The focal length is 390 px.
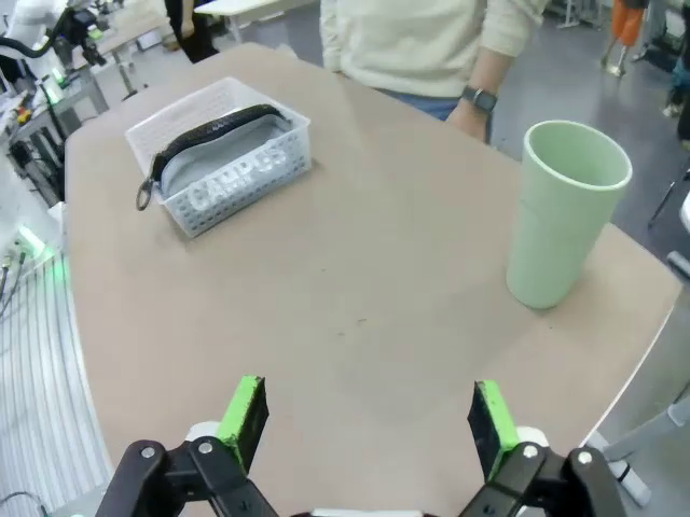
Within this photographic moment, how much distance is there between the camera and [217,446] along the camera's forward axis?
0.091 m

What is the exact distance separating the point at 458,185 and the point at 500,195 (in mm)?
51

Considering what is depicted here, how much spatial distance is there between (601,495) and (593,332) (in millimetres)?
263

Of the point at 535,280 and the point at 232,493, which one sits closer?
the point at 232,493

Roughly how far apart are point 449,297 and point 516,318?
0.211 ft

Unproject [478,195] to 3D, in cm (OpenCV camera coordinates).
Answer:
(15.3, -8.3, 40.9)

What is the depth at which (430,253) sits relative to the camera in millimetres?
378

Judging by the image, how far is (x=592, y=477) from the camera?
0.232ft

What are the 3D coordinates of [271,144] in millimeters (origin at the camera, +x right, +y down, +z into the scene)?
(-78, -145, 431)

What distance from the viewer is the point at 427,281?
360 millimetres

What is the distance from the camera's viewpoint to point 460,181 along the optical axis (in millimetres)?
431

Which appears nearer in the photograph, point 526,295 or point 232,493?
point 232,493

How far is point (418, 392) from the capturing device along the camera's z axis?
0.301 m

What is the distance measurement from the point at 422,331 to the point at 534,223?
0.137m

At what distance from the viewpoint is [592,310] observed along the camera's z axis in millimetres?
290

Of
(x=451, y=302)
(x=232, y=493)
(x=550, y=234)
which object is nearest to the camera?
(x=232, y=493)

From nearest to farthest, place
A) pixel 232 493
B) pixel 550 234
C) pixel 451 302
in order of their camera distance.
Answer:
1. pixel 232 493
2. pixel 550 234
3. pixel 451 302

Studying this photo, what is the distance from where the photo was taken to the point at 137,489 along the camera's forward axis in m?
0.073

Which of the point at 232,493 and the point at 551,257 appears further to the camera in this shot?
the point at 551,257

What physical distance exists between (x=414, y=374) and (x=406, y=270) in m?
0.105

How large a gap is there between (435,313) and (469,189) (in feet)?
0.540

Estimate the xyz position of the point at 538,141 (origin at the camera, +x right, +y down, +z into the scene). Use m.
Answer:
(0.139, -0.090, 0.240)

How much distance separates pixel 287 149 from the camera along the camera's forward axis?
449mm
